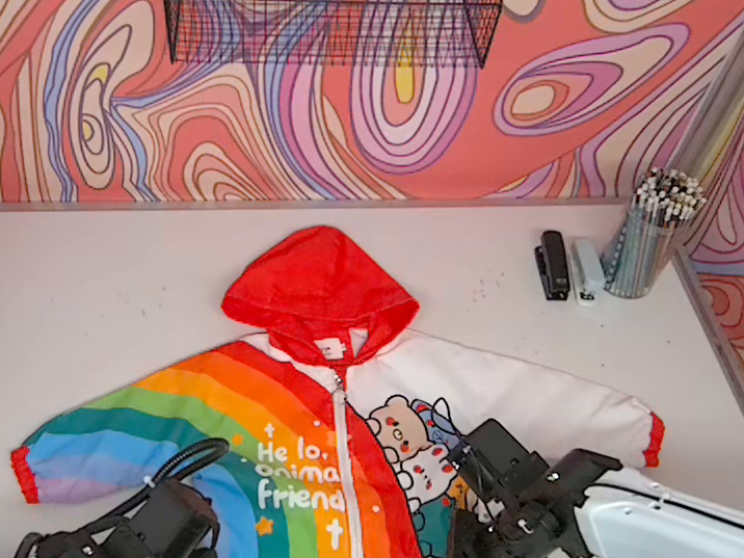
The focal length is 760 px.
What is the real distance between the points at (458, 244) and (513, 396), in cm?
27.2
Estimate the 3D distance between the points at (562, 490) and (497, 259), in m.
0.571
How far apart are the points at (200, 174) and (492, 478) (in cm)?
69.6
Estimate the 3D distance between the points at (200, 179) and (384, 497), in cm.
58.8
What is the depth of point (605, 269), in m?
1.093
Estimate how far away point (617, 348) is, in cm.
106.7
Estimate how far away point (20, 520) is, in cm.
91.3
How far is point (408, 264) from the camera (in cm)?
113.9
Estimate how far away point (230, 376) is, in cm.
99.8
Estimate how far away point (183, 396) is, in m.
0.978
